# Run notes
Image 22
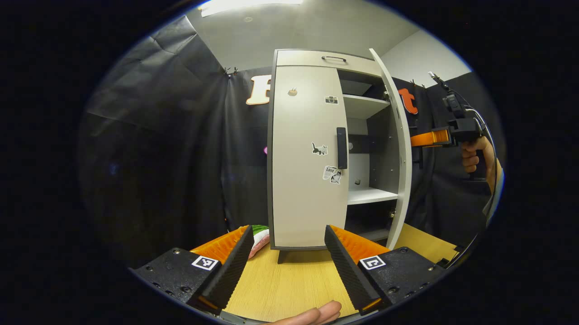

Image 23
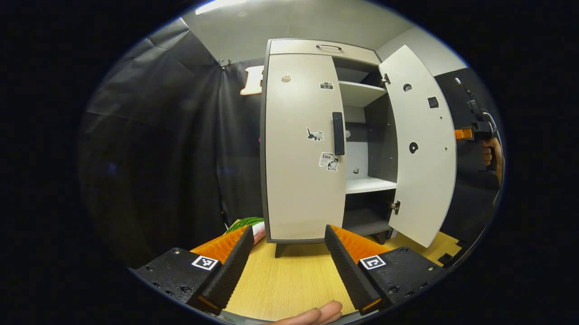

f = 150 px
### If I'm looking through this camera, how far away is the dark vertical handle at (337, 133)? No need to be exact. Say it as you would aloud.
thirty-nine centimetres

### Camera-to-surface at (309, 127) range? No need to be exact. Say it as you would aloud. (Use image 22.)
forty-six centimetres

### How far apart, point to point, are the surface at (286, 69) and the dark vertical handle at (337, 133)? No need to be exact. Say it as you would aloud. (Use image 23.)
thirty-three centimetres

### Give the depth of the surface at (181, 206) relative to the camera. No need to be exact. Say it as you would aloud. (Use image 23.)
fifty-three centimetres

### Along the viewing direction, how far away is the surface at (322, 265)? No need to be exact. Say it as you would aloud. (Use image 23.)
forty-five centimetres

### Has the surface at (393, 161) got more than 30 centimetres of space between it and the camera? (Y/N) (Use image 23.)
Y

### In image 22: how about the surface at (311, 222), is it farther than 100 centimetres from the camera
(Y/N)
N

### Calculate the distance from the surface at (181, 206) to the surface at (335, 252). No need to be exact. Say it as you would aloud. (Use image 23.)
seventy-three centimetres

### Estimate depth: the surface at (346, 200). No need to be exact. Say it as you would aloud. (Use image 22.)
forty-five centimetres

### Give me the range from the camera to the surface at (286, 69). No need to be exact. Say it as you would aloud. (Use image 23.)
forty-two centimetres

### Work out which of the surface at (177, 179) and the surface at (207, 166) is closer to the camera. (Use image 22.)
the surface at (177, 179)

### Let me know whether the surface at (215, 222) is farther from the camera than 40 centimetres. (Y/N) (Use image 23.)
Y

